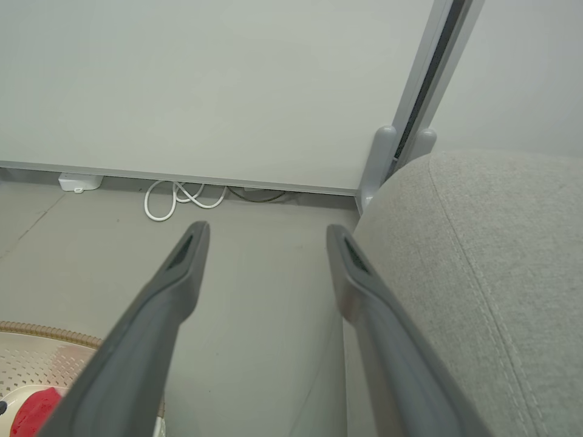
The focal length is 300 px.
Pixel column 311, row 348 is at a depth of fifty-one centimetres.
Measured from the camera, pixel column 364, row 31 is forty-nine centimetres away.
Along the camera's viewing axis, pixel column 366, row 161 is sixty-six centimetres out.
The estimated depth of pixel column 264, row 338 from the camera is fifty-one centimetres.
The distance separating pixel column 311, row 348 and pixel column 264, row 338 is roughly eight centimetres.
In the real scene, pixel column 366, row 161 and pixel column 364, row 31 are separated by twenty-five centimetres, point to point.
Pixel column 576, row 277 appears at a camera distance of nineteen centimetres.
